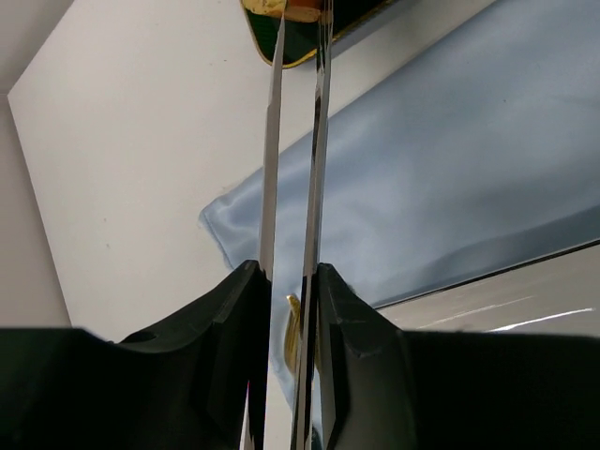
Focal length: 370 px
Query: What's the camera's distance to the tray at pixel (300, 42)?
Result: 25.5 cm
Query: Tell me the distance from the camera to point (97, 52).
Result: 41.3 cm
Query: Give me the range from the camera to point (1, 139).
Result: 54.4 cm
Query: Find the depth of point (405, 234).
Result: 24.4 cm
Query: Which sits closer to the camera, point (575, 296) or point (51, 184), in this frame?
Result: Point (575, 296)
Query: Between point (575, 296) and the tray at pixel (300, 42), how far is it?
Result: 22.7 cm
Query: What's the camera depth reading for point (187, 252)?
Result: 37.1 cm
